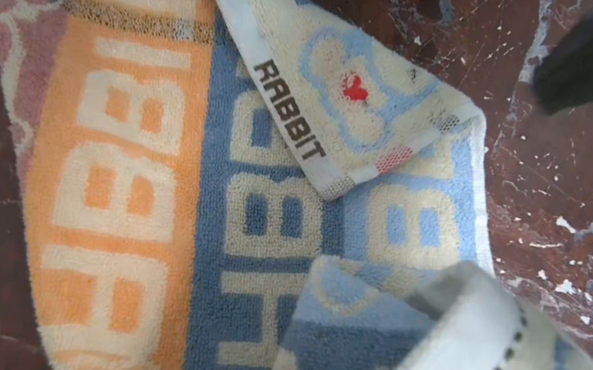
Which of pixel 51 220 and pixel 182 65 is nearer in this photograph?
pixel 51 220

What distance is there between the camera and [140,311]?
0.137m

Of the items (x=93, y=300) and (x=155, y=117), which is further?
(x=155, y=117)

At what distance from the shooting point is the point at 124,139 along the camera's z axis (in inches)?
6.39

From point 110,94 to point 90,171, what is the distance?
3.6 cm

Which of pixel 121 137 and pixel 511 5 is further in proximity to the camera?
pixel 511 5

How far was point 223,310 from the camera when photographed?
149mm

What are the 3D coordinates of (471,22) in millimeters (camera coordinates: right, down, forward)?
(91, -77, 219)

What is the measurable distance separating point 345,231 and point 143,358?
0.093 metres

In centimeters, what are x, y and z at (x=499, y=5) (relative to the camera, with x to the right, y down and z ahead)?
(10.8, -8.7, 22.5)

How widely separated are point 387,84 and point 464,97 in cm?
3.4

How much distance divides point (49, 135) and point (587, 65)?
0.167 meters

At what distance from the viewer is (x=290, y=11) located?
182 millimetres

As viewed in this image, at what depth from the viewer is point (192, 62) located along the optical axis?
0.186m

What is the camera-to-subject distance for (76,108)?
0.159 metres

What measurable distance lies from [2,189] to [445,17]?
0.222 metres

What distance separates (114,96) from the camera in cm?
16.9

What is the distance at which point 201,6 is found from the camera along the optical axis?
0.641 feet

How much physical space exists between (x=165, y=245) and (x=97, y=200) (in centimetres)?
2.9

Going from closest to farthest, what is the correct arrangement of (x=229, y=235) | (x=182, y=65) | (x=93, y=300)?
(x=93, y=300)
(x=229, y=235)
(x=182, y=65)

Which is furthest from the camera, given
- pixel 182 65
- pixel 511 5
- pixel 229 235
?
pixel 511 5

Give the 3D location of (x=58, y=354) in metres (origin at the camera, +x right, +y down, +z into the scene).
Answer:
(-0.077, 0.051, 0.119)

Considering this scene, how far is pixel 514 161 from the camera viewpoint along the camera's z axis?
0.642 feet
